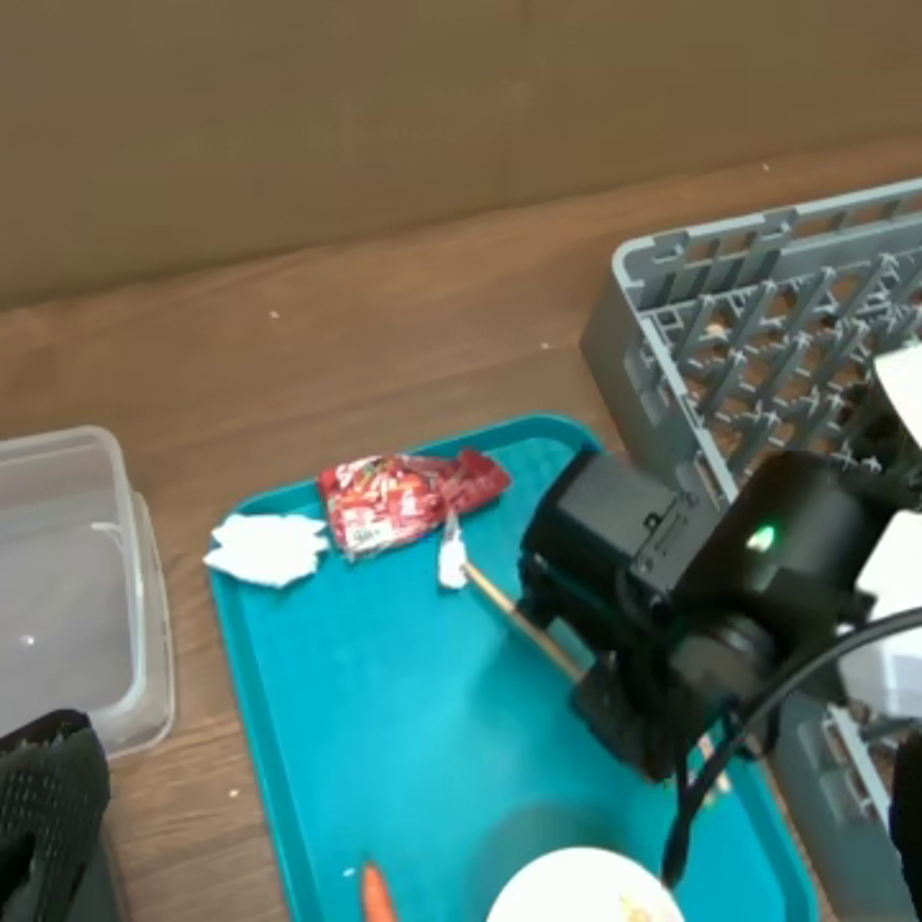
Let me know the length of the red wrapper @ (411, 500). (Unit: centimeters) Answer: 13.5 centimeters
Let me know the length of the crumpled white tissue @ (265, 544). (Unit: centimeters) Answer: 7.6 centimeters
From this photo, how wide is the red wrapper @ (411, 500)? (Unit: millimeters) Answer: 60 millimeters
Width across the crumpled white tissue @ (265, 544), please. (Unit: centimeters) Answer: 4.8 centimeters
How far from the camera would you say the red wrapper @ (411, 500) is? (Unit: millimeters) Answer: 601 millimeters
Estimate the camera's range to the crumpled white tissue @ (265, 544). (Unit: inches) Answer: 22.2 inches
